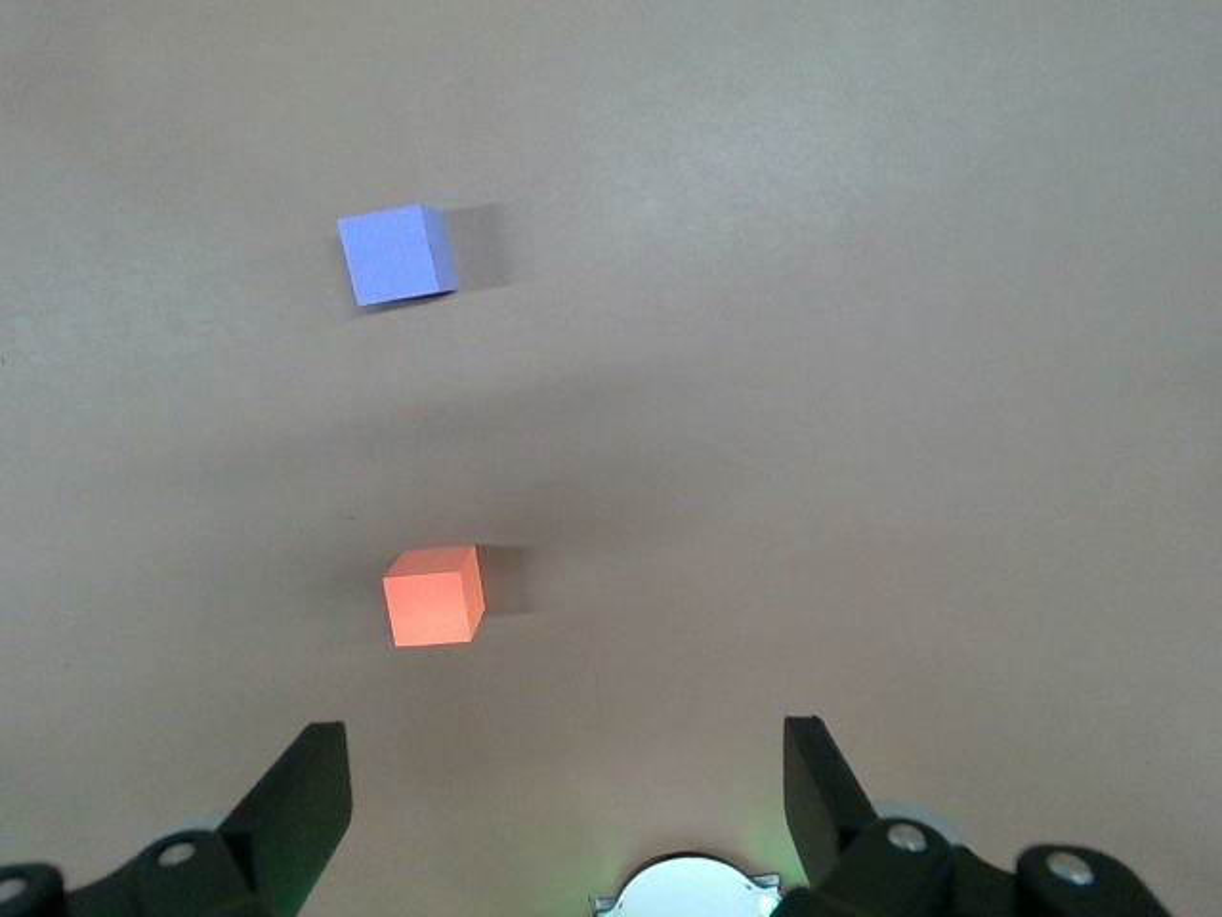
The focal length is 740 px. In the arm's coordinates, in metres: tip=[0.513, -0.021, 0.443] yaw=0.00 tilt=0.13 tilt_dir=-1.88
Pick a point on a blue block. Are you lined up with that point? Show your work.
Blue block: at (396, 249)
Going straight down, the gripper lands at: (619, 401)
Offset right in the image ≈ -0.151 m
Offset up in the image ≈ 0.118 m
Image right, in the arm's axes = (cos(yaw), sin(yaw)) = (cos(0.00), sin(0.00)) = (1.000, 0.000)
Image up, in the arm's axes = (-sin(yaw), cos(yaw)) = (0.000, 1.000)
Move = offset right · image right + offset up · image up = -0.151 · (1.000, 0.000) + 0.118 · (0.000, 1.000) = (-0.151, 0.118) m
New position = tip + move = (0.513, -0.021) + (-0.151, 0.118) = (0.362, 0.097) m
Distance to move = √((-0.151)² + 0.118²) = 0.192 m
Lined up (within 0.02 m)? 0.192 ≥ 0.02, so no
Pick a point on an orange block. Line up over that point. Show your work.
Orange block: at (434, 591)
Going straight down, the gripper lands at: (619, 401)
Offset right in the image ≈ -0.144 m
Offset up in the image ≈ -0.139 m
Image right, in the arm's axes = (cos(yaw), sin(yaw)) = (cos(0.00), sin(0.00)) = (1.000, 0.000)
Image up, in the arm's axes = (-sin(yaw), cos(yaw)) = (0.000, 1.000)
Move = offset right · image right + offset up · image up = -0.144 · (1.000, 0.000) + (-0.139) · (0.000, 1.000) = (-0.144, -0.139) m
New position = tip + move = (0.513, -0.021) + (-0.144, -0.139) = (0.369, -0.160) m
Distance to move = √((-0.144)² + (-0.139)²) = 0.200 m
Lined up already (within 0.02 m)? 0.200 ≥ 0.02, so no
